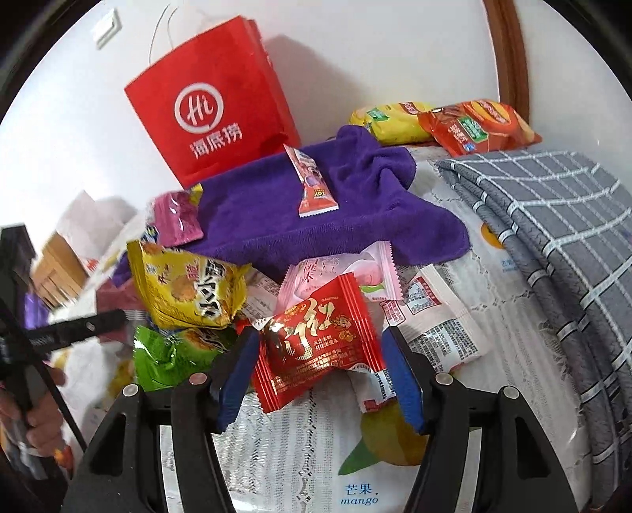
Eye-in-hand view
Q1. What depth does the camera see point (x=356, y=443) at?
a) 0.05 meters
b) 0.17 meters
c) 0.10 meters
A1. c

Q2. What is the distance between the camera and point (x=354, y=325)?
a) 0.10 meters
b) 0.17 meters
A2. a

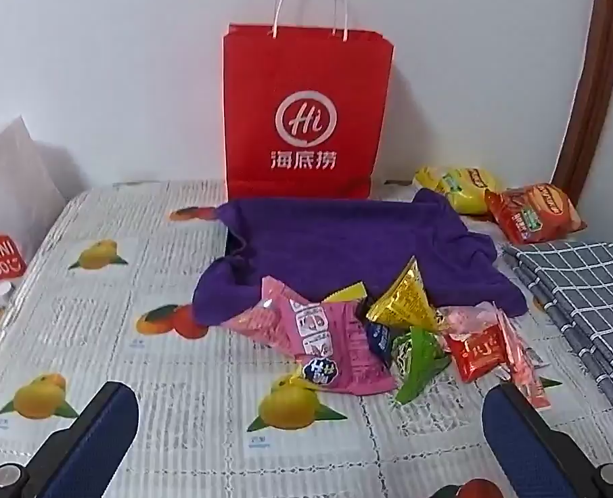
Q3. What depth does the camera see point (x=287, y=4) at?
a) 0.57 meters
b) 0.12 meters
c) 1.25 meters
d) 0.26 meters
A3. a

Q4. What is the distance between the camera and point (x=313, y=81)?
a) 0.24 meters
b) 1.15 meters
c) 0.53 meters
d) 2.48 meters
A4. c

